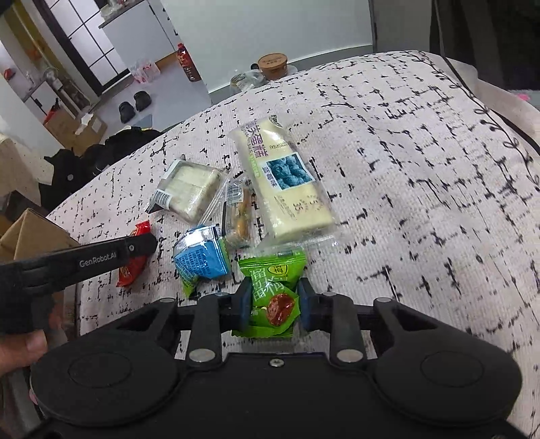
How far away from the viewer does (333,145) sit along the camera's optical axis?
196 millimetres

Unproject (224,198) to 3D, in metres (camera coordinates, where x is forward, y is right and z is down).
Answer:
(0.219, -0.046, -0.021)

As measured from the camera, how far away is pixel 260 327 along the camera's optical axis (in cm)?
12.4

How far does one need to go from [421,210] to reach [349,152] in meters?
0.073

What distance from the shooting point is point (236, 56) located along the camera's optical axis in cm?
104.3

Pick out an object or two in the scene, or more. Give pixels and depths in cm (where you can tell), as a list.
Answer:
- green snack packet [273,290]: 13.2 cm
- blue packet [202,258]: 17.1 cm
- small clear-wrapped snack [238,212]
- long white cake pack [283,182]: 17.4 cm

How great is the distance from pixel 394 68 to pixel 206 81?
1.173 m

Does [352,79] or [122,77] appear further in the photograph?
[122,77]

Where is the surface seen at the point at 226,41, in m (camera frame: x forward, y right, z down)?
(0.963, -0.239, -0.869)

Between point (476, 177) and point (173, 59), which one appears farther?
point (173, 59)

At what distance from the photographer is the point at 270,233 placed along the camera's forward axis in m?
0.165

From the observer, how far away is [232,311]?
94 mm

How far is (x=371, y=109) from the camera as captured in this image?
218 millimetres

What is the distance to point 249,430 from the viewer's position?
35 millimetres

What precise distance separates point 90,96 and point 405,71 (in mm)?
3320

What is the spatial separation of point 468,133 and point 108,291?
1.287 feet

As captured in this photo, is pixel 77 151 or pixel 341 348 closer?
pixel 341 348

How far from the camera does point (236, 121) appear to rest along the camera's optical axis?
0.906 feet
